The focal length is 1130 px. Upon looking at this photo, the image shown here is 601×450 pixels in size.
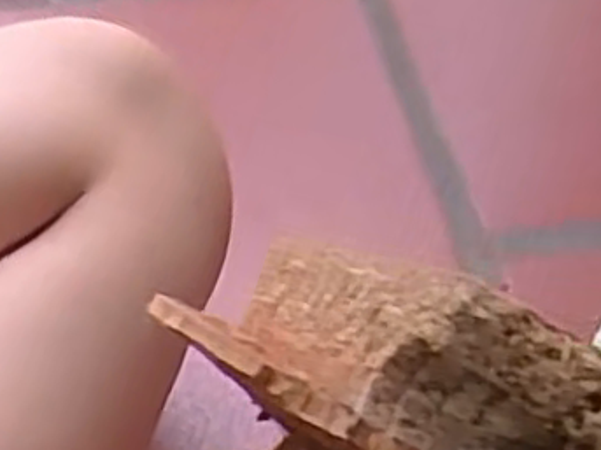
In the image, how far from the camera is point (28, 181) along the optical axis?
35.8 cm

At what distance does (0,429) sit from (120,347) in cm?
4.2

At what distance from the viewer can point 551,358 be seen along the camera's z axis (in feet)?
0.37

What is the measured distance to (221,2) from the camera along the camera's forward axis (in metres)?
0.76

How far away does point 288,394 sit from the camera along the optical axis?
123mm

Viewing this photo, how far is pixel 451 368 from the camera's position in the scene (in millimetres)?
118

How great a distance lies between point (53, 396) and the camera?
1.073 feet

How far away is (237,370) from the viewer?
0.411 ft

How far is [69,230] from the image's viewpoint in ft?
1.15

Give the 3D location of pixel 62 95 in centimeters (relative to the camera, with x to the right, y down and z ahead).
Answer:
(-8.1, -4.3, 37.7)

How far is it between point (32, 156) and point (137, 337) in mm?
73

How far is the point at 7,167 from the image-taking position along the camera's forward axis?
14.23 inches

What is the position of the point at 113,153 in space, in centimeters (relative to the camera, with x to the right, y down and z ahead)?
(-6.1, -2.3, 36.4)

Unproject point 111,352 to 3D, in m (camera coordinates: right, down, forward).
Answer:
(-0.057, 0.038, 0.335)
